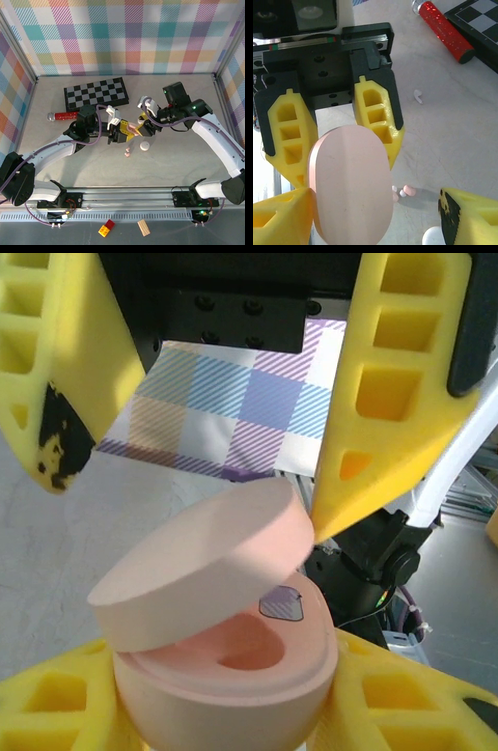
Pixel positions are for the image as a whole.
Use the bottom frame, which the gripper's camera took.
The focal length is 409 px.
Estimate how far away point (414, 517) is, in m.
0.368
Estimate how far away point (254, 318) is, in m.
0.132
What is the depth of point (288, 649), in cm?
6.7
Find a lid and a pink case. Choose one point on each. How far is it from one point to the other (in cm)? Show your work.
Lid: pixel (197, 565), depth ≈ 5.7 cm
Pink case: pixel (219, 688), depth ≈ 5.8 cm
Gap across the image ≈ 1.8 cm
Depth gap = 5.8 - 5.7 = 0.1 cm
Total distance = √(gap across the image² + depth gap²) = √(1.8² + 0.1²) = 1.8 cm
